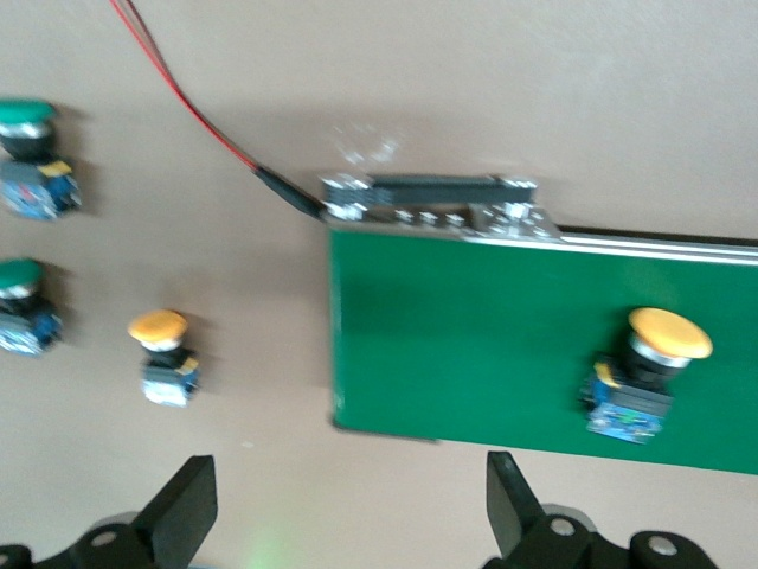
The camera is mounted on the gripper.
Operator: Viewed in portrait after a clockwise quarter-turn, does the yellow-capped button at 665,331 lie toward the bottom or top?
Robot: bottom
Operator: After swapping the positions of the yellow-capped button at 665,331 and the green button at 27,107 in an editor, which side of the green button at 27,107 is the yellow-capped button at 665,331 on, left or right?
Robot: left
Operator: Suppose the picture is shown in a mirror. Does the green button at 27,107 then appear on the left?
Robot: no
